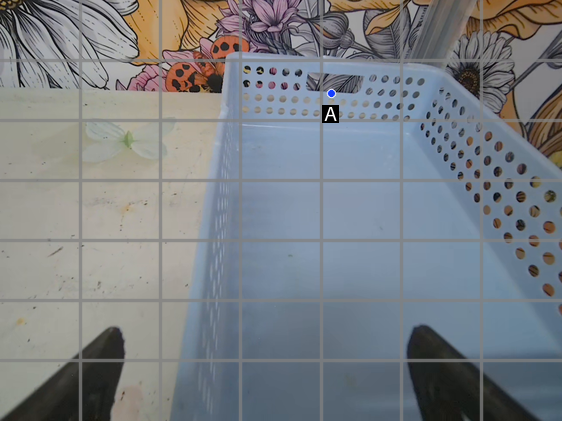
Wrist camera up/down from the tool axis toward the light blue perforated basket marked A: up
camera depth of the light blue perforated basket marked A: 35.0 centimeters
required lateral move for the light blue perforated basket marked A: right
